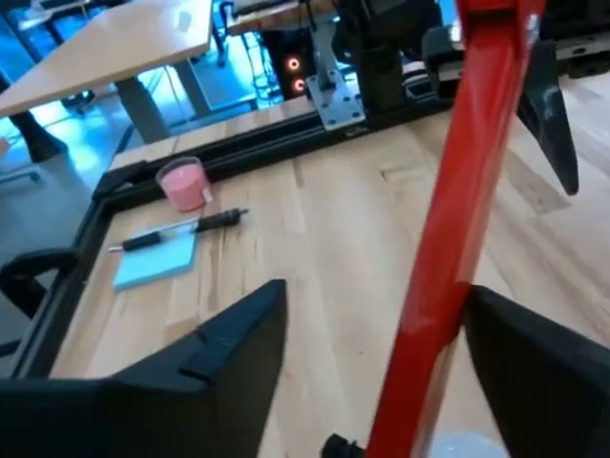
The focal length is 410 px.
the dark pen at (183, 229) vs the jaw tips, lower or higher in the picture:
higher
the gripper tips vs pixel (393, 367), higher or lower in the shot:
higher
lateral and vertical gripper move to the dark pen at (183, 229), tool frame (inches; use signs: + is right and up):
(-6.7, -3.3)
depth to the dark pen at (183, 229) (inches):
16.5
